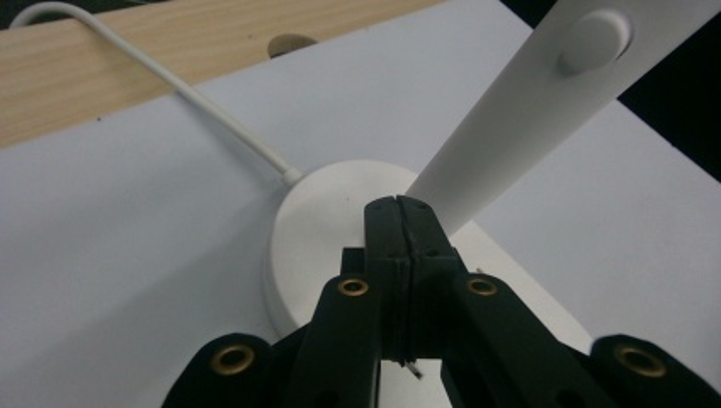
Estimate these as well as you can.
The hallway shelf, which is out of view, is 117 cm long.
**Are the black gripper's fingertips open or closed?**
closed

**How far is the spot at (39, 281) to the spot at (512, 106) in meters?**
0.174 m.

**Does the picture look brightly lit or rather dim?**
rather dim

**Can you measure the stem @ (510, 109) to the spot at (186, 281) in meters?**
0.141 m.

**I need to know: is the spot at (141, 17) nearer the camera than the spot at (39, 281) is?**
Nope.

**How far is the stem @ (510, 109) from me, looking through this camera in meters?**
0.080 m.

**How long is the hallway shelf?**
117 cm

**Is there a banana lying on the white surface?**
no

